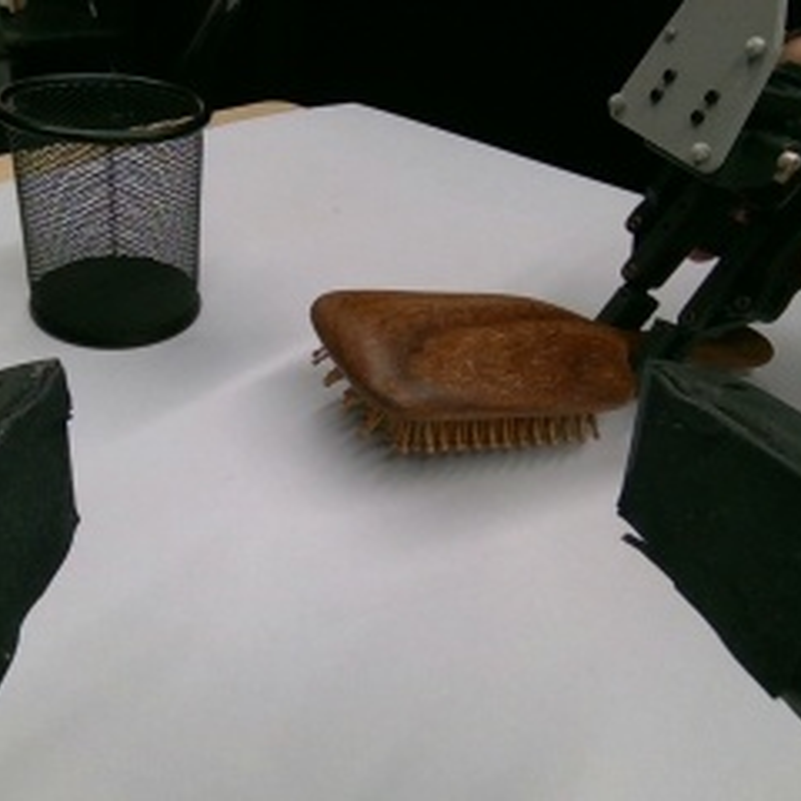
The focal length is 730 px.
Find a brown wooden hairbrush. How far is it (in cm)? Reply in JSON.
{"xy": [478, 372], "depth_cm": 27.7}
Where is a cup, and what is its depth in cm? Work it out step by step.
Position in the image: (105, 305)
Edge pixels: (101, 75), (101, 345)
Size in the image = 345 - 75 = 270 px
Actual size ≈ 12.6 cm
Depth = focal length · actual size / size in the image = 730 · 12.6 / 270 = 34.1 cm
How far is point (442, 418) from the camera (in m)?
0.275
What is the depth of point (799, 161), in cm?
25.0
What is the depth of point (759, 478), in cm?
8.1
